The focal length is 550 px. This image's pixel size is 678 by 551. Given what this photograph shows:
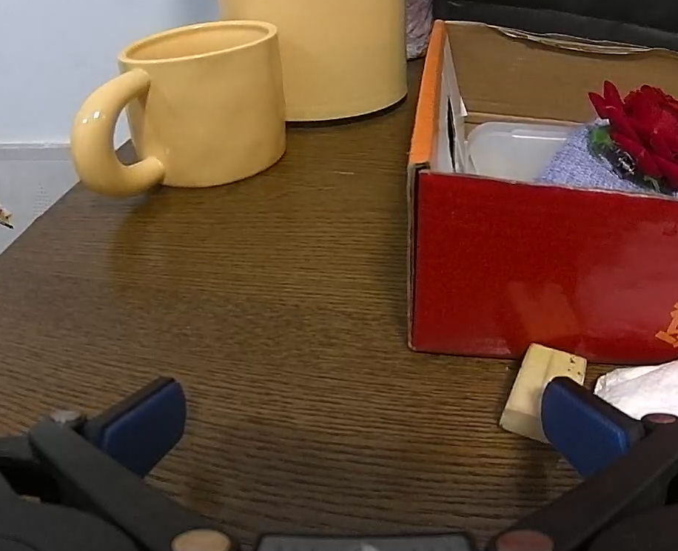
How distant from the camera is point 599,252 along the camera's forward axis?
0.493 feet

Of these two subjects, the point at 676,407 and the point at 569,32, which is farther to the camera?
the point at 569,32

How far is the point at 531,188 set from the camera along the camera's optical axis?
142 mm

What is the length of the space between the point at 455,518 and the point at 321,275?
0.401 feet

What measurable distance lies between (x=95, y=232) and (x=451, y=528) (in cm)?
23.0

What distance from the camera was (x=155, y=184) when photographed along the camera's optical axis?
0.303 meters

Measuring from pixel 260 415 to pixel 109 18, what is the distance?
0.680 metres

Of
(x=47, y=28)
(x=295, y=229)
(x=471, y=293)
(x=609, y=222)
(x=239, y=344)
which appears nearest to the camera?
(x=609, y=222)

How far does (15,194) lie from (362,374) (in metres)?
0.922

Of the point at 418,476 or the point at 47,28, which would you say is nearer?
the point at 418,476

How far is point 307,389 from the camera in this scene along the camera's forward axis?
0.185 m

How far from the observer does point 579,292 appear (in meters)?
0.161

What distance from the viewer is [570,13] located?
427 millimetres

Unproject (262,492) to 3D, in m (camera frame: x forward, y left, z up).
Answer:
(0.152, 0.023, -0.064)

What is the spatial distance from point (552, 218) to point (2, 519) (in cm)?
14.6

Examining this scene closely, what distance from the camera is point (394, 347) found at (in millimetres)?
199

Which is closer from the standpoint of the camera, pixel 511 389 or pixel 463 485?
pixel 463 485

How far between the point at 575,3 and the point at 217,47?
322 millimetres

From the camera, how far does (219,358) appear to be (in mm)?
199

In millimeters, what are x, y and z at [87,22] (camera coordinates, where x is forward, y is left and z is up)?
(656, 358, 350)

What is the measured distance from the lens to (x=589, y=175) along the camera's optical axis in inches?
7.77

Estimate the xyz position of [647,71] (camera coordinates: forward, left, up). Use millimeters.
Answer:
(311, -207, 137)

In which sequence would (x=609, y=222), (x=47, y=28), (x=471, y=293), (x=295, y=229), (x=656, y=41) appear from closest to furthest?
1. (x=609, y=222)
2. (x=471, y=293)
3. (x=295, y=229)
4. (x=656, y=41)
5. (x=47, y=28)
